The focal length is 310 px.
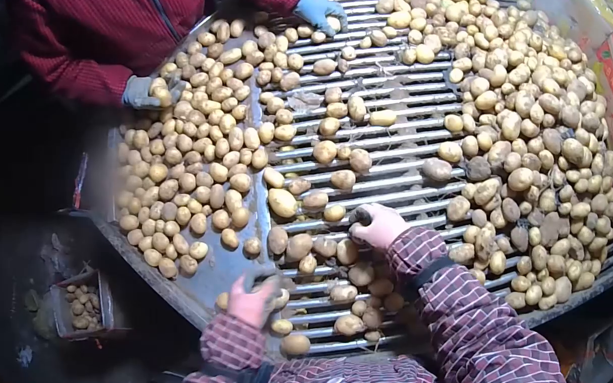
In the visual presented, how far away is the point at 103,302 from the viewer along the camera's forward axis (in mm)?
740

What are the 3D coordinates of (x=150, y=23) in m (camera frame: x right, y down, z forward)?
(-0.350, -0.366, 0.553)

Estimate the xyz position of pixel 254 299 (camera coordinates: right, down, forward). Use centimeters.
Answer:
(-7.6, 16.1, 43.8)

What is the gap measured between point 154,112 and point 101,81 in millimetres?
167

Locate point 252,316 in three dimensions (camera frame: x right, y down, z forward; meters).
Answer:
(-0.078, 0.182, 0.420)

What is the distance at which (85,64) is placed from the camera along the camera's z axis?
531 millimetres

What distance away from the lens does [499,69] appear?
1.818 ft

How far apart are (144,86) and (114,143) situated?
0.570 ft

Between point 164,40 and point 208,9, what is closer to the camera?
point 164,40

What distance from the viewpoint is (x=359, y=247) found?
0.58 metres

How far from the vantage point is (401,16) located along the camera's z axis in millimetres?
681

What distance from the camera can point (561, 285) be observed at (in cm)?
45.5

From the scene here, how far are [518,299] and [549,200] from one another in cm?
21.1

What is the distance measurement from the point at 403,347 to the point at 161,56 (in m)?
0.88

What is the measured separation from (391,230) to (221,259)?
0.35 metres

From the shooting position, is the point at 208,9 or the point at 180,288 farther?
the point at 208,9

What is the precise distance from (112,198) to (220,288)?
0.35 metres

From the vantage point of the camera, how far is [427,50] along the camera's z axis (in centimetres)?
65.6

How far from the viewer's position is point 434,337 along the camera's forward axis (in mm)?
366

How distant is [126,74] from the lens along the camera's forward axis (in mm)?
602
